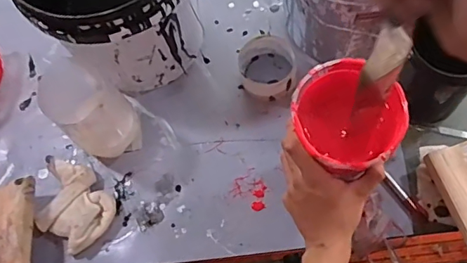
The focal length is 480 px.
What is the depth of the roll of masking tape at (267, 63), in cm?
70.1
